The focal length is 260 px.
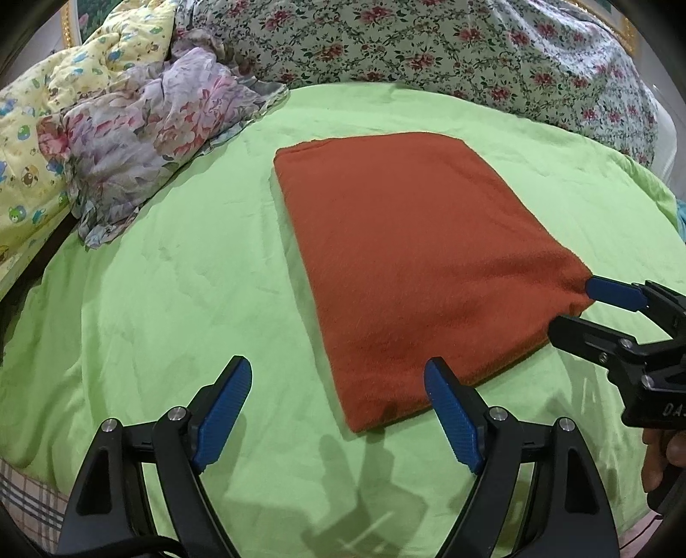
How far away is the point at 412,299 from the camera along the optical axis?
175 millimetres

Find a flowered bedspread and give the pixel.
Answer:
(428, 56)

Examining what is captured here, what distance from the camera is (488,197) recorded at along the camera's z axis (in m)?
0.215

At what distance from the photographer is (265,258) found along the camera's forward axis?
0.242 m

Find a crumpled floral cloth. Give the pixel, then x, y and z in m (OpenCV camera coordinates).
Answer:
(145, 142), at (-0.305, -0.224, 0.285)

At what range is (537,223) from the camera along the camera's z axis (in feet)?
0.623

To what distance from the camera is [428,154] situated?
0.264m

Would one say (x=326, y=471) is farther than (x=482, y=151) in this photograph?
No

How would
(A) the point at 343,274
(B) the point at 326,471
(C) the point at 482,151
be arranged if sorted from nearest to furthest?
(B) the point at 326,471
(A) the point at 343,274
(C) the point at 482,151

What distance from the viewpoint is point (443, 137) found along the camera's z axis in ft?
0.905

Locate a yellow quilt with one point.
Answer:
(38,142)

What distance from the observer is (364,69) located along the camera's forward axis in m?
0.387

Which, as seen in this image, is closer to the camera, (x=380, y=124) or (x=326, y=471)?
(x=326, y=471)

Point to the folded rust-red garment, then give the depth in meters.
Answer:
(420, 266), 0.188 meters

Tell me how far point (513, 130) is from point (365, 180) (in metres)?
0.334

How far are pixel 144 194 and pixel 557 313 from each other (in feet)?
1.741

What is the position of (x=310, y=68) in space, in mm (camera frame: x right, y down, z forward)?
(-63, -443, 407)

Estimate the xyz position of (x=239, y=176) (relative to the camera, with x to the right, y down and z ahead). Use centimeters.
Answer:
(-13.8, -14.8, 32.2)

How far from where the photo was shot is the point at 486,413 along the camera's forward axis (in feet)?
0.243

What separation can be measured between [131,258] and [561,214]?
0.549m

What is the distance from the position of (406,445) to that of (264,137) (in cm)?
43.6
